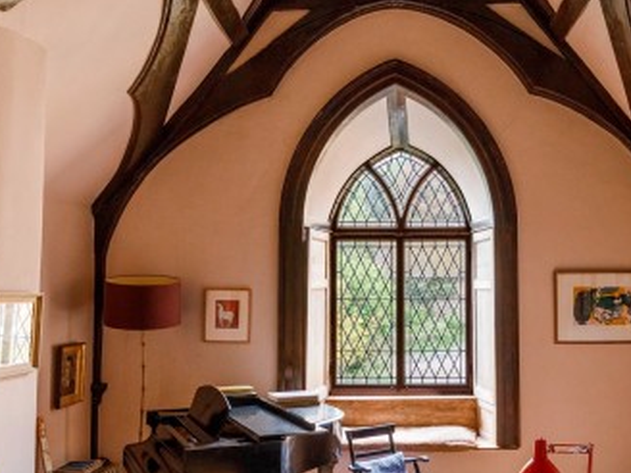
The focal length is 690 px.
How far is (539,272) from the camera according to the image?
17.6 feet

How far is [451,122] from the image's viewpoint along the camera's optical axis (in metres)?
5.58

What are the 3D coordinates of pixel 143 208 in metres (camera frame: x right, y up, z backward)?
(-1.37, 0.22, -5.79)

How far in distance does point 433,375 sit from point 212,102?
3.04 m

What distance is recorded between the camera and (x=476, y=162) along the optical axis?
558 centimetres

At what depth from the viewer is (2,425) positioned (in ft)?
11.2

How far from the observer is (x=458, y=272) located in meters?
6.23

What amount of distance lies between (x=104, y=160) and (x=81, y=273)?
3.09 feet

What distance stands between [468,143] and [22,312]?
354 centimetres

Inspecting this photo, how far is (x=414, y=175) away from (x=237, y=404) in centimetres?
279

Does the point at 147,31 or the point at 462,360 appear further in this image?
the point at 462,360

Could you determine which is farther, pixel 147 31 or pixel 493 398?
pixel 493 398

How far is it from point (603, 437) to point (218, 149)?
388 cm

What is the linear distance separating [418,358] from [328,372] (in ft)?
2.72

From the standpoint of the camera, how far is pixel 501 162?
17.9 ft

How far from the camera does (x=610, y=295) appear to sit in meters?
5.23

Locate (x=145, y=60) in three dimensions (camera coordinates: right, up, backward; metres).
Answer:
(-1.06, 1.12, -4.59)

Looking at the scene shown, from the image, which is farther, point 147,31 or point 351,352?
point 351,352

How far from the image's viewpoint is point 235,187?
5740 mm

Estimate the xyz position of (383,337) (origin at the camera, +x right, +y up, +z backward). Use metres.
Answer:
(0.64, -0.93, -6.22)

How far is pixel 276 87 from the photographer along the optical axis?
5727mm
